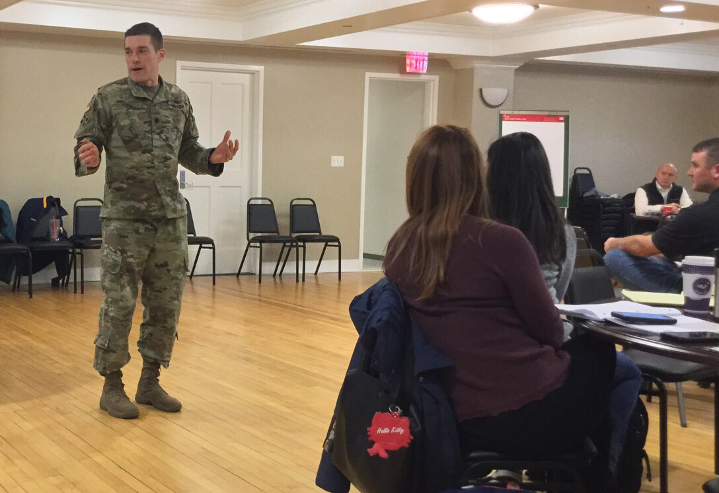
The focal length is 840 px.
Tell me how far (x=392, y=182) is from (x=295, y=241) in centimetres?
247

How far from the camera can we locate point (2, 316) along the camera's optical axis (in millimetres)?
6184

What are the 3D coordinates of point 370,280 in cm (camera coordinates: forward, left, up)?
(890, -12, -36)

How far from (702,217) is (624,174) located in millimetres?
8105

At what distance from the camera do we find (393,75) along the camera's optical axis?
31.7ft

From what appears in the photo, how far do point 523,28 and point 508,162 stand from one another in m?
6.96

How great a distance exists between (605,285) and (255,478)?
162 cm

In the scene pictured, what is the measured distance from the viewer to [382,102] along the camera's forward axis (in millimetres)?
10664

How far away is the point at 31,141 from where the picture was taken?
25.7ft

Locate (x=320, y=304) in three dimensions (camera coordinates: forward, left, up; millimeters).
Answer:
(7105, 331, -493)

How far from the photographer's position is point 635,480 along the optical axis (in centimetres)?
218

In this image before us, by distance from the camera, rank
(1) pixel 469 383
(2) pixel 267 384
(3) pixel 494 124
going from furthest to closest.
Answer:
(3) pixel 494 124 > (2) pixel 267 384 > (1) pixel 469 383

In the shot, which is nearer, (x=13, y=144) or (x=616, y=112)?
(x=13, y=144)

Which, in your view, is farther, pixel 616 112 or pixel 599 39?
pixel 616 112

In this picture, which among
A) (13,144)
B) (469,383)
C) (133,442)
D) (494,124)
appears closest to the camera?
(469,383)

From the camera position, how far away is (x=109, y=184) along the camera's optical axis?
3605mm

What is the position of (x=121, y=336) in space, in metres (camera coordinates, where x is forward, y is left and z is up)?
(3.65, 1.03, -0.39)

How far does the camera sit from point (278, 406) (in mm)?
3947

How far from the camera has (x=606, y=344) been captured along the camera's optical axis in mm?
2150

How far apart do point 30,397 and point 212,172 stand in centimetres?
138

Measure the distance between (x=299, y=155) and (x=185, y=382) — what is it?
203 inches

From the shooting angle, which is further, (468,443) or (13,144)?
(13,144)

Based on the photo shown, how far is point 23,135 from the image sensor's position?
7.81 meters
